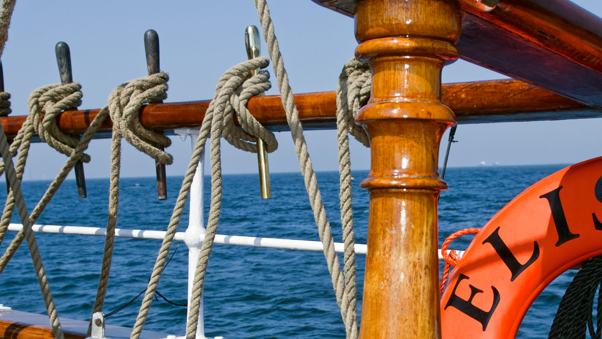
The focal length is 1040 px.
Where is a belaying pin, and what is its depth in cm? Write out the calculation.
Location: (156, 70)
Edge pixels: (150, 29), (162, 198)
Size in pixels = √((162 - 150)² + (198 - 29)²) = 169 px
True size ≈ 43.0 cm
Distance from the camera = focal length · true size / size in pixels = 1040 · 43.0 / 169 = 264.6 cm
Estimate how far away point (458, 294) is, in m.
1.89
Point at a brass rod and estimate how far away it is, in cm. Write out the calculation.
Location: (260, 145)
Edge pixels: (250, 26), (266, 197)
Size in pixels = √((266 - 250)² + (197 - 26)²) = 172 px
True size ≈ 37.3 cm
Distance from the camera = focal length · true size / size in pixels = 1040 · 37.3 / 172 = 225.5 cm
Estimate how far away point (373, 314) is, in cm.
128.9
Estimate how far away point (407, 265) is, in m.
1.28
